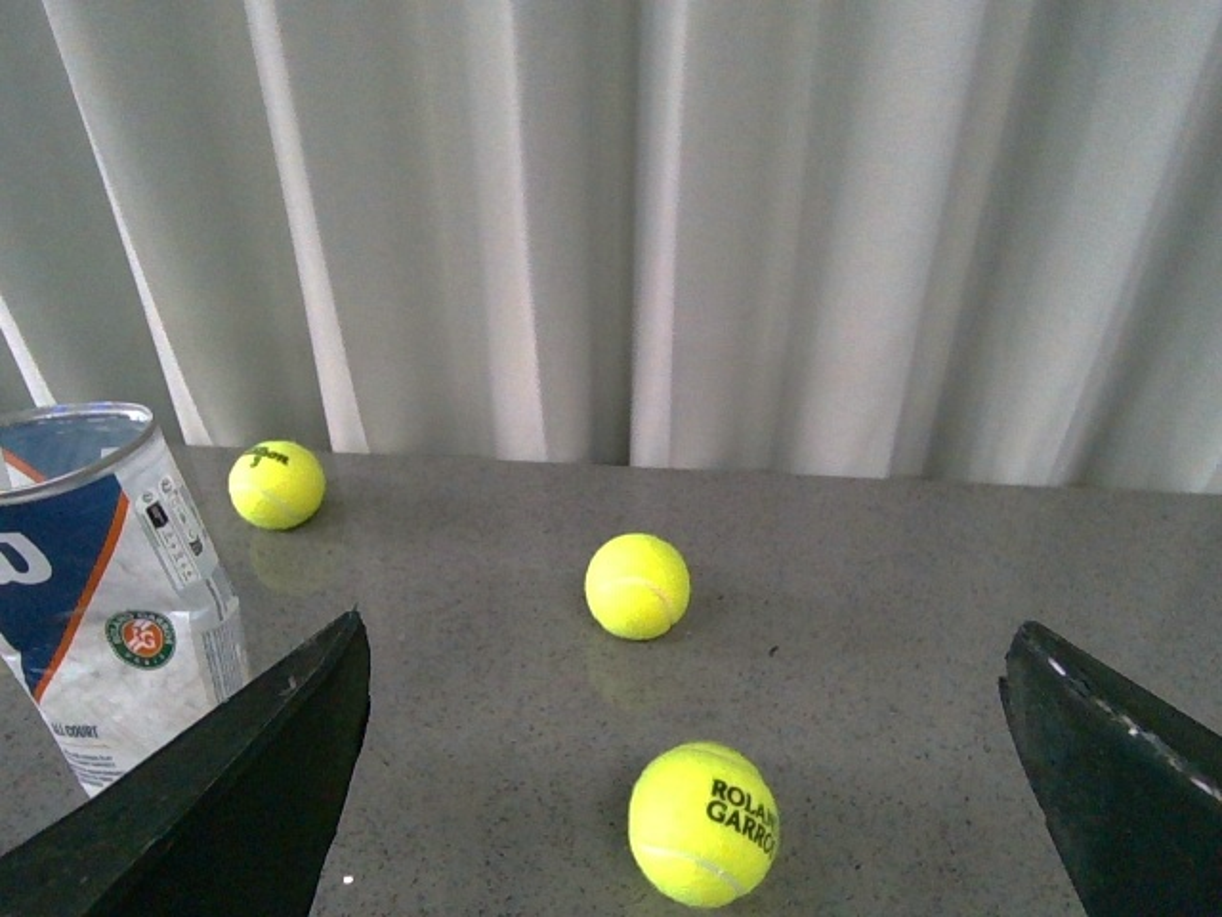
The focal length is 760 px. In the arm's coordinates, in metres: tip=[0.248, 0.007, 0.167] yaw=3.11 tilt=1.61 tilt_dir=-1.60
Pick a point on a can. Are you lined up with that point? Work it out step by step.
Can: at (105, 593)
Going straight down, the gripper lands: below the picture
Error right in the picture: about -0.180 m
Error up in the picture: about 0.123 m
Picture right, in the arm's axes = (cos(yaw), sin(yaw)) = (cos(3.11), sin(3.11)) = (-1.000, 0.032)
Picture up, in the arm's axes = (-sin(yaw), cos(yaw)) = (-0.032, -1.000)
Move = error right * picture right + error up * picture up = -0.180 * (-1.000, 0.032) + 0.123 * (-0.032, -1.000) = (0.176, -0.129) m
New position = tip + move = (0.248, 0.007) + (0.176, -0.129) = (0.424, -0.122) m
Distance to move = sqrt(0.176^2 + (-0.129)^2) = 0.218 m
Lined up (within 0.02 m)? 0.218 >= 0.02, so no
